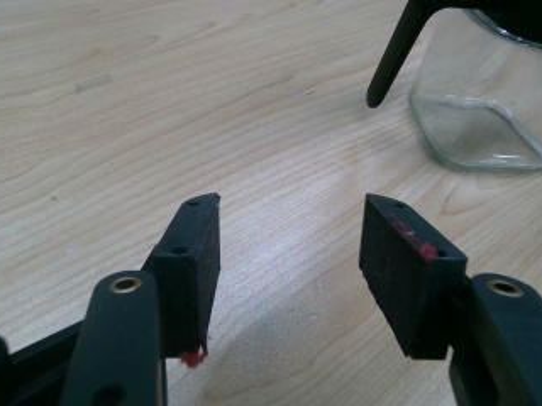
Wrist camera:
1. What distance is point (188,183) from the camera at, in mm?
169 millimetres
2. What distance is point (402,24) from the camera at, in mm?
167 millimetres
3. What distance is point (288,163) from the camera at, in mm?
185 millimetres
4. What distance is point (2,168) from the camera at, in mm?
163 millimetres
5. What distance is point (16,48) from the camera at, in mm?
233 millimetres
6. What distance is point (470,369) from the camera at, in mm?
67 millimetres
